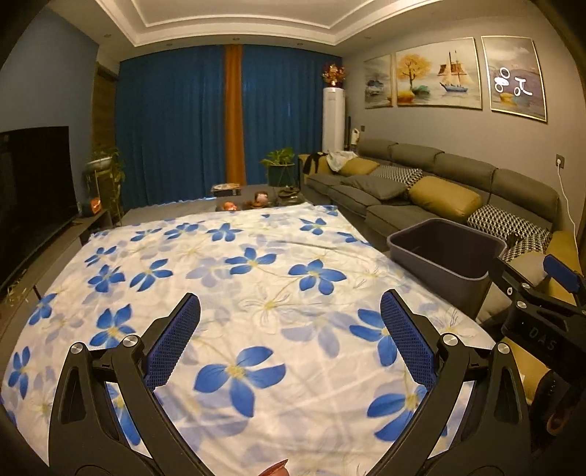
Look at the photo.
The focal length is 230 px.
> Looking at this photo, would you say the surface at (418, 130) is nearer to the camera than the surface at (242, 174)?
yes
> Which is nearer to the camera, would you say: the surface at (197, 84) or the surface at (277, 99)?
the surface at (197, 84)
> How far is the surface at (354, 62) from where the picture was taken? [cm]
267 cm
> does the surface at (363, 147) exceed 200 cm in distance from the camera
yes
